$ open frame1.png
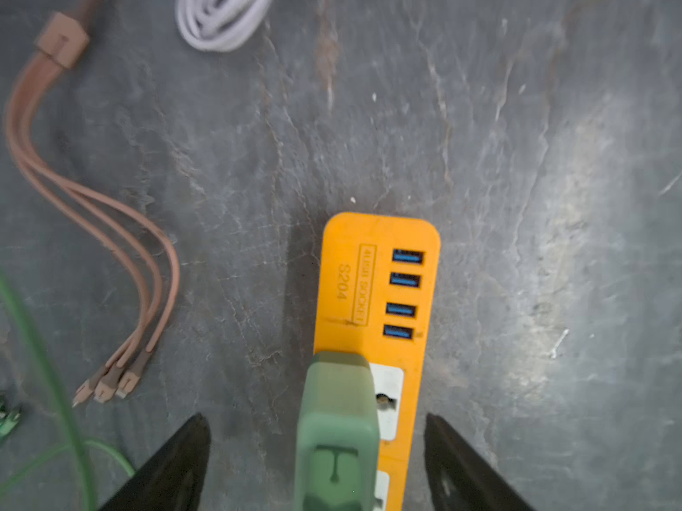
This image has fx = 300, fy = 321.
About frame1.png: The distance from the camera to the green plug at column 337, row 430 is 3.5 inches.
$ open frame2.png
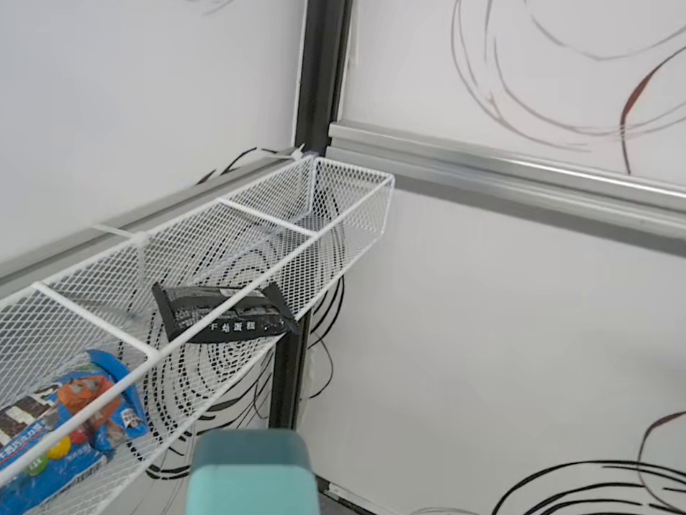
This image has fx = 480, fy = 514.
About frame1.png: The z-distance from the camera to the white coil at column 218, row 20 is 5.5 inches.
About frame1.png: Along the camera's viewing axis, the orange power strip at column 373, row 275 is 5.0 inches out.
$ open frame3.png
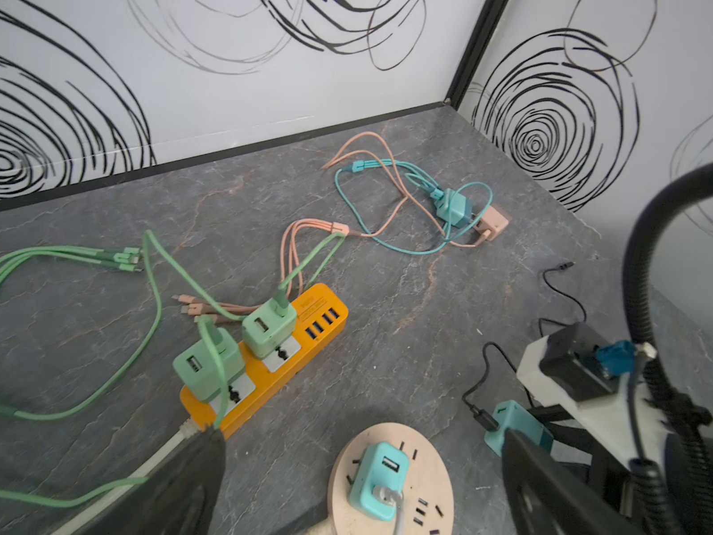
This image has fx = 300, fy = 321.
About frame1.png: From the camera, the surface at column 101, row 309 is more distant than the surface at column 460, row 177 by 0.9 inches.
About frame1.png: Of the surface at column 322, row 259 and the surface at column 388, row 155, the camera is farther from the surface at column 388, row 155.
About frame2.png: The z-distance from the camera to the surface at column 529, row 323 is 20.2 inches.
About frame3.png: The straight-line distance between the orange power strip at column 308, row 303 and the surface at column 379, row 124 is 15.6 inches.
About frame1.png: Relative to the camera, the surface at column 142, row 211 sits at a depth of 6.4 inches.
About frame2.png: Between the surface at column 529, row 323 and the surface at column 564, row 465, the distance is 6.2 inches.
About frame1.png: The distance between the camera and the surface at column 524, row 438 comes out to 6.4 inches.
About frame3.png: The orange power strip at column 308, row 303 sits 12.0 inches from the camera.
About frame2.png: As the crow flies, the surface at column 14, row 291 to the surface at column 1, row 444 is 3.1 inches.
